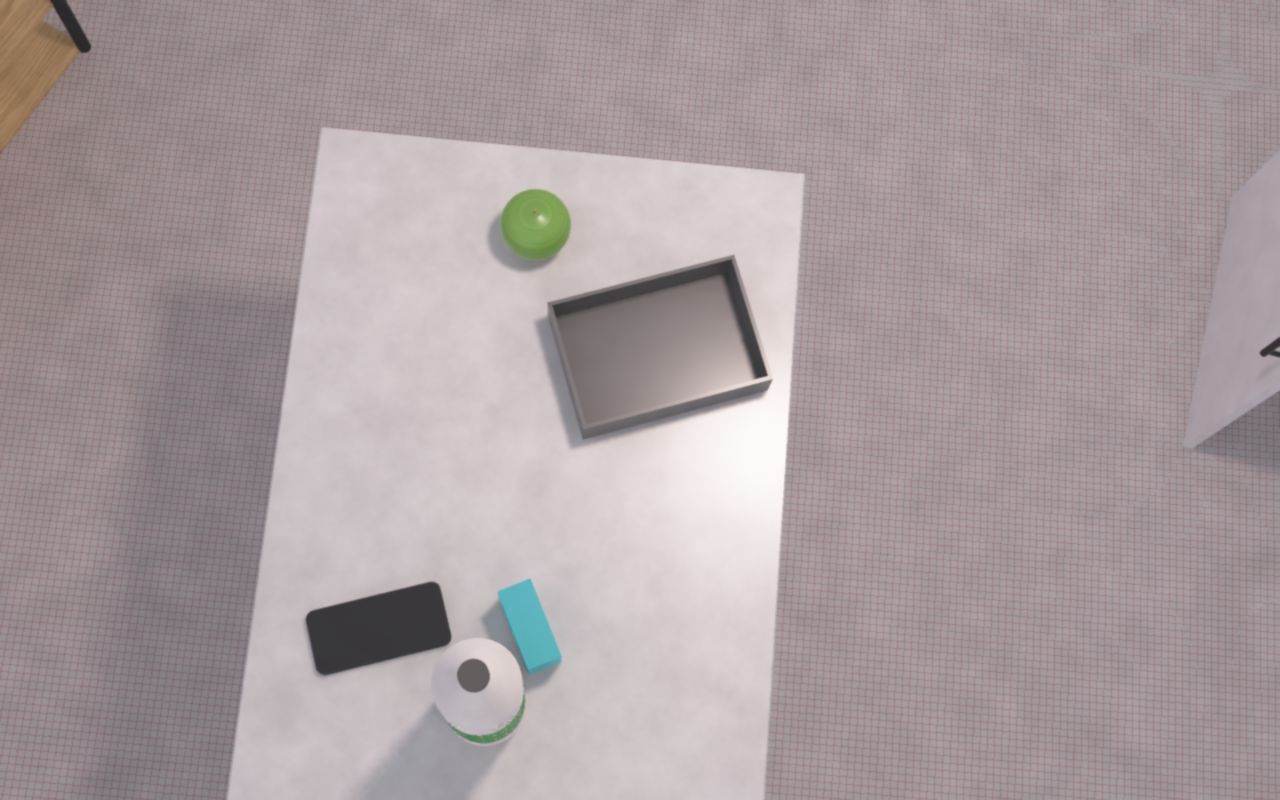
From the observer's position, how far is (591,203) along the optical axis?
2110 mm

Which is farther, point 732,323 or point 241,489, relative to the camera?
point 241,489

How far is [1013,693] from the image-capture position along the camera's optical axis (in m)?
2.654

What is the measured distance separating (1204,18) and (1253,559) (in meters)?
0.903

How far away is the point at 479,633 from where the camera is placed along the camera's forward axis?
1.975 metres

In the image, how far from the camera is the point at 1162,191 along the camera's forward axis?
9.422ft

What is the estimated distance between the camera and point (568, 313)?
2071 millimetres

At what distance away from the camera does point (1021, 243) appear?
283.8cm

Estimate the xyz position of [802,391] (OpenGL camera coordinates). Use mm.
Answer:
(251, 13, -2758)

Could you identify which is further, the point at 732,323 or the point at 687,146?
the point at 687,146

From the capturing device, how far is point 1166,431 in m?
2.769

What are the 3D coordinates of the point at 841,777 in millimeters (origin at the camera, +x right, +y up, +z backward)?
(294, -551, -2611)

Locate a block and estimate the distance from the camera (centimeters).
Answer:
(529, 626), 192.3 centimeters

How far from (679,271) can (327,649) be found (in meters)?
0.577

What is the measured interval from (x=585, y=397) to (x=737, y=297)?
0.212 metres

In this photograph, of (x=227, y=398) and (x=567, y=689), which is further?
(x=227, y=398)

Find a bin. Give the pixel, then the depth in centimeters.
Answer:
(659,346), 206.6 centimeters

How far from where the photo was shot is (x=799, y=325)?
2786 mm

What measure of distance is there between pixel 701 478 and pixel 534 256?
31.7 cm
